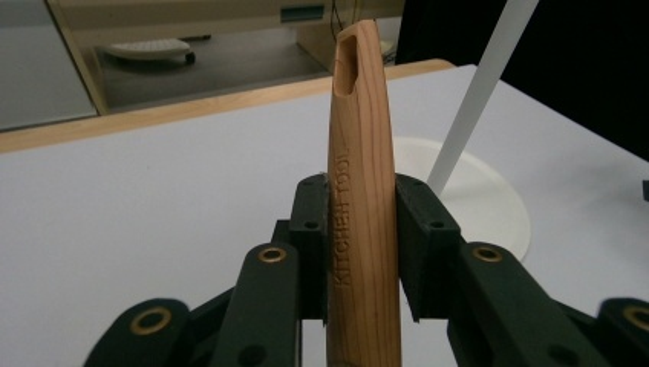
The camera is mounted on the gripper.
What distance separates the surface at x=365, y=98 from the camera? No need to be exact.
10 cm
Answer this for the image: the handle near x=360, y=184 closer to the camera than the surface at x=512, y=170?
yes
What's the depth to the surface at x=130, y=109? No need to be exact.
158 cm
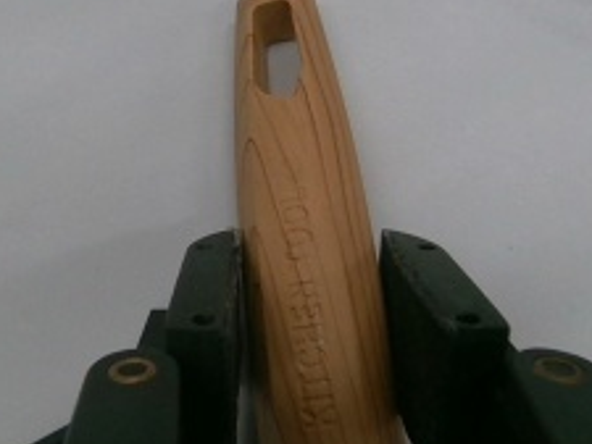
What distance separates the surface at x=369, y=308 from the camera? No need to be exact.
9 cm
Answer this for the image: the wooden handle near x=319, y=274 closer to the camera than the surface at x=590, y=190?
yes
What's the depth to the surface at x=224, y=69? No need to be exact.
12 cm
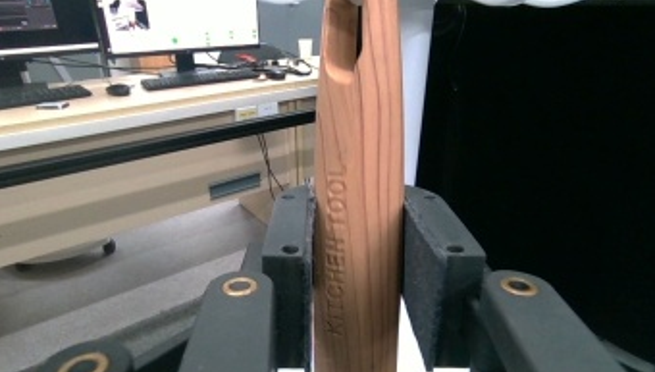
What distance separates the surface at x=143, y=72 from the camera? No need to be exact.
186 cm
Answer this for the image: the surface at x=492, y=239 closer to the camera than the upright wooden handle near x=359, y=159?
no
What's the depth to the surface at x=10, y=60? No need to be exact.
146 cm
